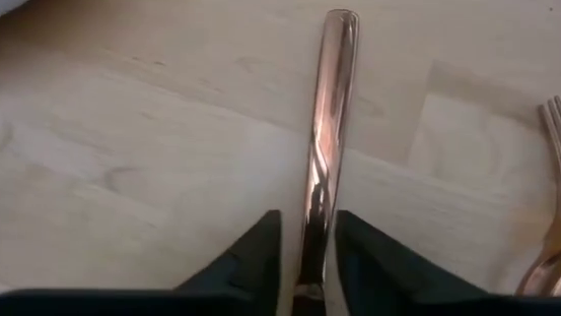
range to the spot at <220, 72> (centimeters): 14.0
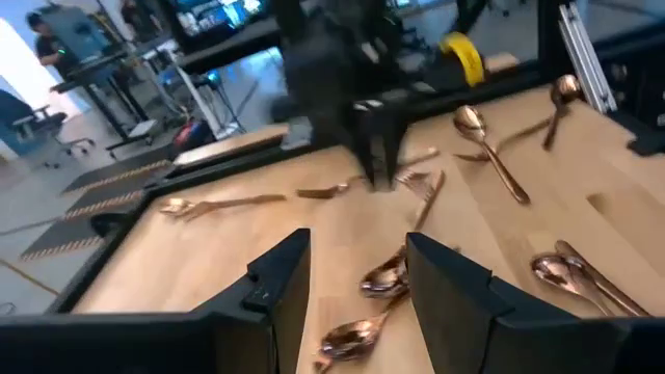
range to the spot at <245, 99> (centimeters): 346.1
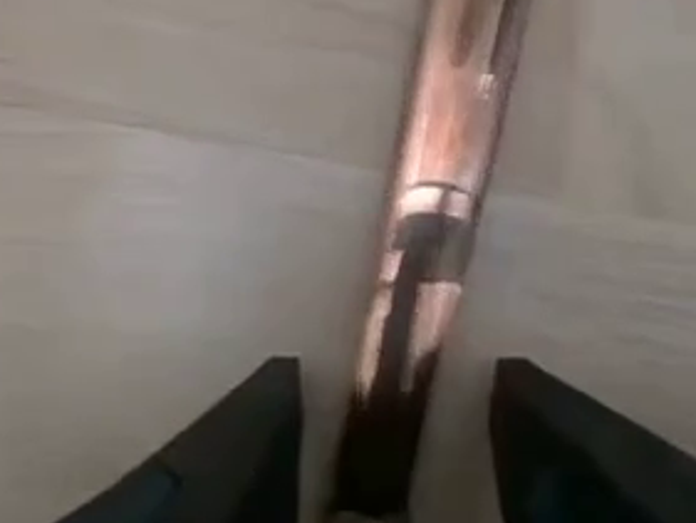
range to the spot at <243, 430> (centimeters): 8.0
